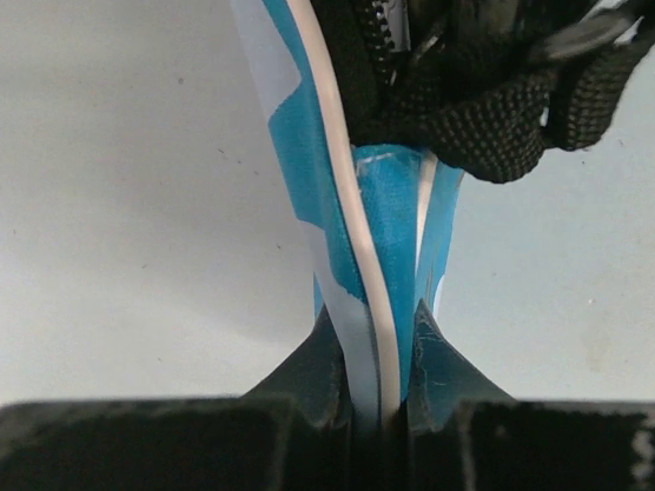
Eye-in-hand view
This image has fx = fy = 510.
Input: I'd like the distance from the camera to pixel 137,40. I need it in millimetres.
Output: 375 mm
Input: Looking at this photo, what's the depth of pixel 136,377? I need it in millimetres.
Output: 442 mm
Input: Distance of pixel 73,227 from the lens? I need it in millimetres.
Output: 446 mm
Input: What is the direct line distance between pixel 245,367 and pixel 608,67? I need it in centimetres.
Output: 35.0 cm
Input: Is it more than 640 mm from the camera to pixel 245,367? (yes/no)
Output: no
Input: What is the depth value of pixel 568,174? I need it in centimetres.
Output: 25.0 cm
